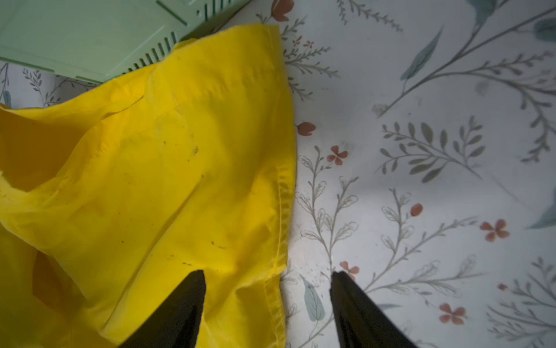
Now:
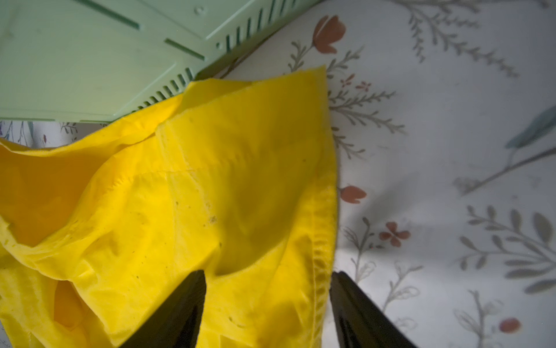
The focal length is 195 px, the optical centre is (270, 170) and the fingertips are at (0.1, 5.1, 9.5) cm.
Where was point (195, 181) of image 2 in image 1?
[180, 115]
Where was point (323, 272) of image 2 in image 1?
[287, 192]
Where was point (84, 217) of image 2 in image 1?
[72, 176]
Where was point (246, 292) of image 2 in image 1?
[225, 213]
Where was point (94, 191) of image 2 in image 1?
[82, 152]
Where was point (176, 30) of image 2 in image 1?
out of view
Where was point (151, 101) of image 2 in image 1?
[140, 63]
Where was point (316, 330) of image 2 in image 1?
[282, 236]
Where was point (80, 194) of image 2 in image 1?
[65, 156]
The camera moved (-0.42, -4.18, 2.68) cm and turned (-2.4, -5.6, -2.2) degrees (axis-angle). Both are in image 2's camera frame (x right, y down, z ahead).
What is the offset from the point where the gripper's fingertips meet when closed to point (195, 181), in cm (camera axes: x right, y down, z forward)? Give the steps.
Same point in image 1: (180, 115)
Lens distortion: small, but non-square pixels can throw off triangulation
Depth ≈ 9.3 cm
Right of the camera = (x - centre x) * depth / focal length = (195 - 270) * 9.3 / 195 = -3.6 cm
Down from the camera = (y - centre y) * depth / focal length = (181 - 170) * 9.3 / 195 = 0.5 cm
From the fingertips = (right, down, depth) - fingertips = (-3.6, 0.5, 9.3) - (0.1, 5.1, 9.5) = (-3.7, -4.6, -0.2) cm
Is that point where the fingertips would close? no
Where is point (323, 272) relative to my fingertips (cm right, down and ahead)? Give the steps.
Same point in image 1: (287, 192)
Lens distortion: small
Corrected for the turn = (287, 192) rotated by (2.4, 5.6, 2.2) degrees = (306, 185)
Shift in y = 185 - 272 = -87 px
Pixels from centre = 185 - 170 = 15 px
Depth = (focal length * move down - pixels from centre * move ahead) / shift = (195 * (-4.18) - 15 * 2.68) / (-87) = (-815.1 - 40.2) / (-87) = -855.3 / (-87) = 9.8 cm
Right of the camera ≈ 2.7 cm
Down from the camera ≈ 4.8 cm
From the fingertips = (right, down, depth) - fingertips = (2.7, 4.8, 9.8) - (0.1, 5.1, 9.5) = (2.6, -0.3, 0.3) cm
Is that point where the fingertips would close? maybe
